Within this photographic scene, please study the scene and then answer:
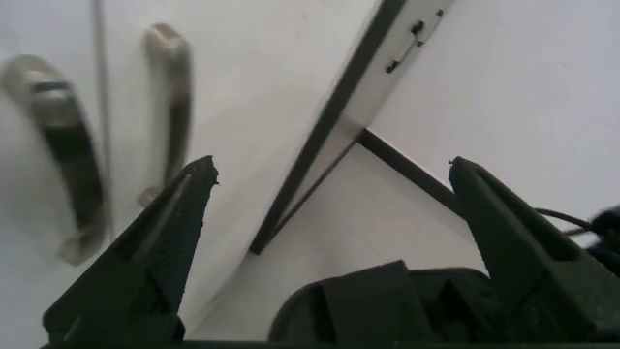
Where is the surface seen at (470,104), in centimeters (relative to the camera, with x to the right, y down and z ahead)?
(54.7, -25.1, 103.6)

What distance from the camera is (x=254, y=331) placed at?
0.733m

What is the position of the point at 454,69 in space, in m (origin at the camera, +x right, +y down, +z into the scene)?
(0.481, -0.356, 1.005)

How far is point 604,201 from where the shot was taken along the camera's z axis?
97.9 cm

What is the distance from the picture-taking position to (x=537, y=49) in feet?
2.853

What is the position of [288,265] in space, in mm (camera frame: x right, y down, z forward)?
(-51, 239, 872)

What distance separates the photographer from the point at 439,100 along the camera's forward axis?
1076mm

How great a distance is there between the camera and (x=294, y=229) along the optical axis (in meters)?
0.930

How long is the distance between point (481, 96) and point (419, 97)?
0.194 meters

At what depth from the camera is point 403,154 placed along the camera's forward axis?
48.34 inches

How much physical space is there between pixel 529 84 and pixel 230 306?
1052mm

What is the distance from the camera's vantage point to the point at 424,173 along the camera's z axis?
1.231 meters

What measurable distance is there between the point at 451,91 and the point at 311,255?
0.714 meters

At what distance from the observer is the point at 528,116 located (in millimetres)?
965

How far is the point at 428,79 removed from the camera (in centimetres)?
105.2

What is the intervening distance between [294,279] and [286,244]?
0.341ft
